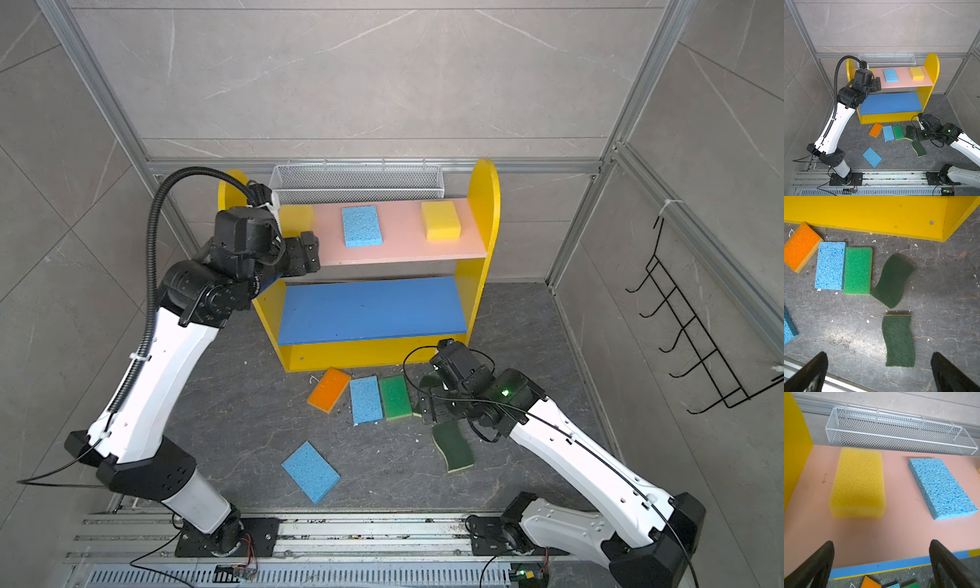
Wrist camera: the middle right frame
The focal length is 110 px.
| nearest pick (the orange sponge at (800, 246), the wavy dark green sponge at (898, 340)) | The wavy dark green sponge |
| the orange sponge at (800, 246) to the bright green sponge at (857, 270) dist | 17.5 cm |
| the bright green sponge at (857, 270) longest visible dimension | 11.4 cm |
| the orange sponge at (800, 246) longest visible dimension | 11.4 cm |
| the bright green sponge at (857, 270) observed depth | 27.8 cm |
